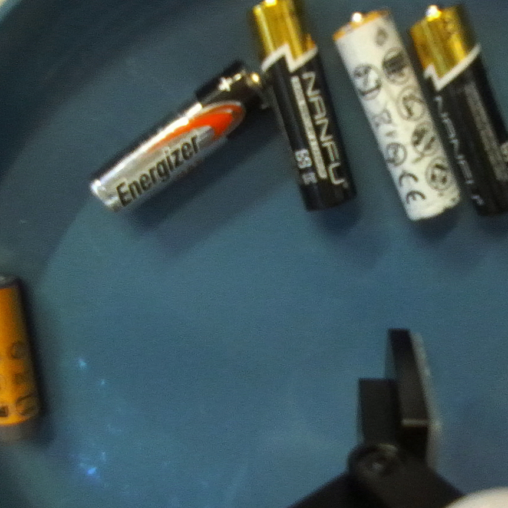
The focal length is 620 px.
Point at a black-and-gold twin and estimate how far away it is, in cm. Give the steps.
Position in the image: (302, 112)
Endpoints: (275, 109), (329, 94)
Size in pixels = sqrt((329 - 275)^2 + (109 - 94)^2) = 56 px
Actual size: about 1.3 cm
Depth = focal length * actual size / size in pixels = 620 * 1.3 / 56 = 14.4 cm
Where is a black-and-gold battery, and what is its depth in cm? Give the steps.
Position in the image: (473, 117)
Endpoints: (439, 118), (494, 99)
Size in pixels = sqrt((494 - 439)^2 + (118 - 99)^2) = 58 px
Actual size: about 1.3 cm
Depth = focal length * actual size / size in pixels = 620 * 1.3 / 58 = 13.9 cm
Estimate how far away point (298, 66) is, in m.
0.144
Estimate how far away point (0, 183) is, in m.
0.169
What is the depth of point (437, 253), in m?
0.171
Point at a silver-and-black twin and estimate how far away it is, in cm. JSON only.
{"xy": [166, 145], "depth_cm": 15.2}
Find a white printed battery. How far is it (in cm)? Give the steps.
Position in the image: (396, 117)
Endpoints: (370, 125), (425, 101)
Size in pixels = sqrt((425 - 370)^2 + (125 - 101)^2) = 60 px
Actual size: about 1.4 cm
Depth = focal length * actual size / size in pixels = 620 * 1.4 / 60 = 14.5 cm
